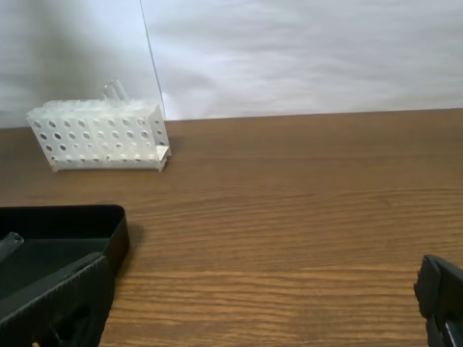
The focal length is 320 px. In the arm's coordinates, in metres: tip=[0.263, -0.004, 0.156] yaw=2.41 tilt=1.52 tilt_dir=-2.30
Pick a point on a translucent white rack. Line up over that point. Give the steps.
Translucent white rack: at (96, 134)
Going straight down, the gripper lands: below the picture
Offset right in the picture ≈ -0.251 m
Offset up in the picture ≈ 0.344 m
Picture right, in the arm's axes = (cos(yaw), sin(yaw)) = (cos(2.41), sin(2.41)) = (-0.744, 0.668)
Picture up, in the arm's axes = (-sin(yaw), cos(yaw)) = (-0.668, -0.744)
Move = offset right × picture right + offset up × picture up = -0.251 × (-0.744, 0.668) + 0.344 × (-0.668, -0.744) = (-0.043, -0.424) m
New position = tip + move = (0.263, -0.004) + (-0.043, -0.424) = (0.220, -0.428) m
Distance to move = √((-0.043)² + (-0.424)²) = 0.426 m
Lined up to begin with (within 0.02 m)? 0.426 ≥ 0.02, so no
